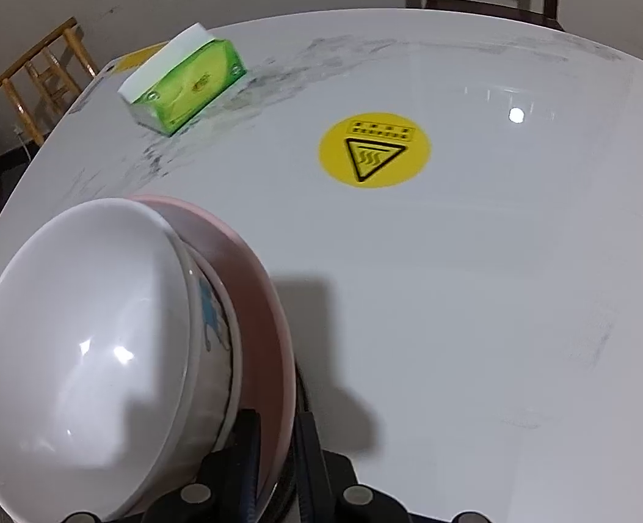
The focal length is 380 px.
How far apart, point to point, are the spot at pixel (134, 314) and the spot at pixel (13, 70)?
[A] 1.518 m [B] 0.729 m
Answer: [A] 1.518 m
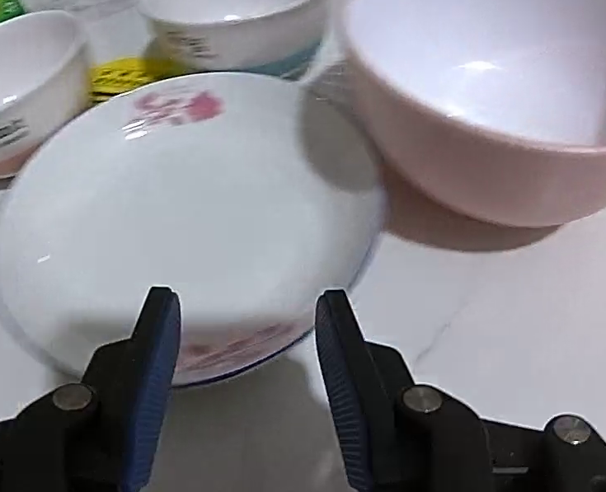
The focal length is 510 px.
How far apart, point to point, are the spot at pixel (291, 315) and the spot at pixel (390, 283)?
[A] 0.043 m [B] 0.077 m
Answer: [A] 0.043 m
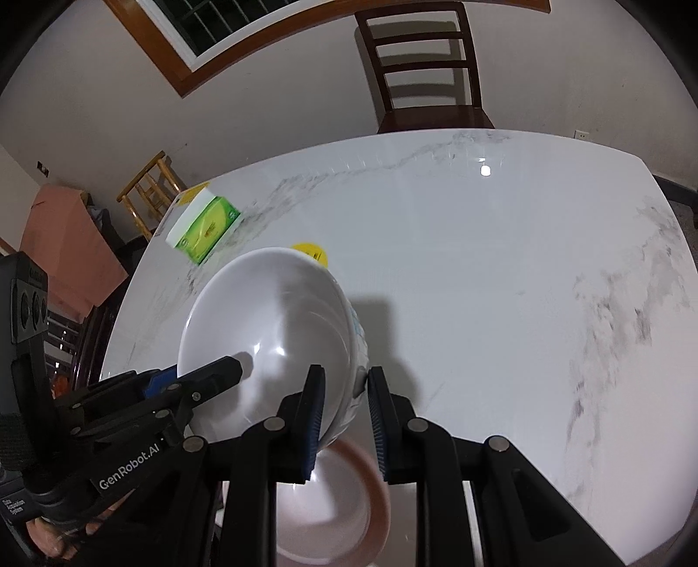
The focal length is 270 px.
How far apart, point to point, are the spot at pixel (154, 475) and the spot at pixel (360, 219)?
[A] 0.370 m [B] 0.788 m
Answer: [A] 0.370 m
